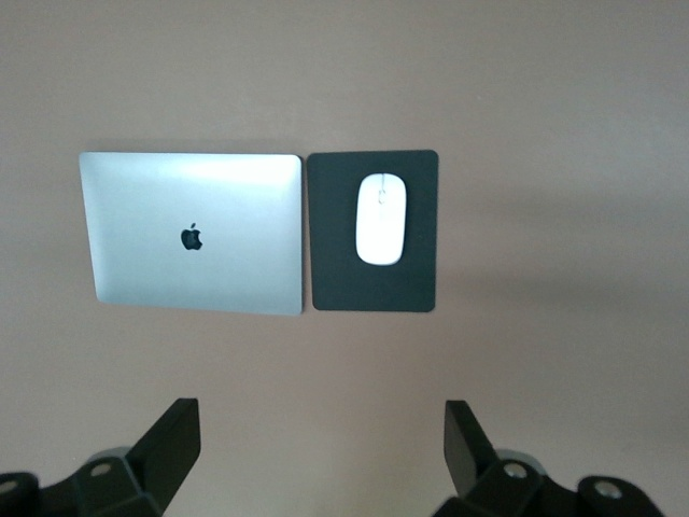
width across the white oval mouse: 61 mm
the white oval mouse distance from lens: 522 mm
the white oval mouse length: 114 mm
